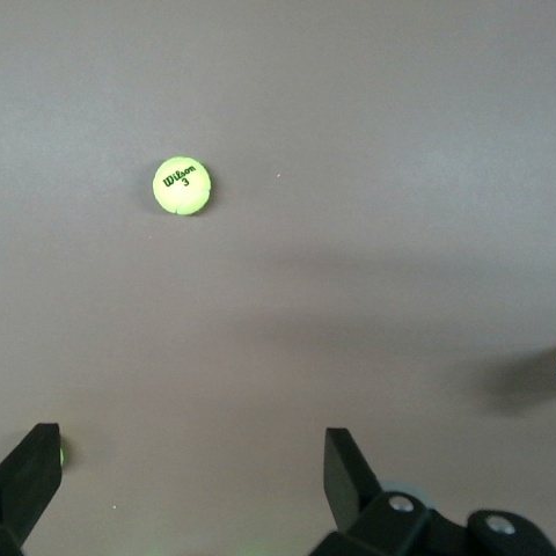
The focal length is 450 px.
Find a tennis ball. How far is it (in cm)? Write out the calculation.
Pixel: (180, 180)
Endpoints: (181, 156), (181, 214)
Size in pixels = 214 - 156 = 58 px
True size ~ 6.7 cm
Distance = focal length * true size / size in pixels = 450 * 6.7 / 58 = 52.0 cm
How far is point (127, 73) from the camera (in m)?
0.55
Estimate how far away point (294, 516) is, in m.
0.66
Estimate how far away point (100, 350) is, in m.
0.61
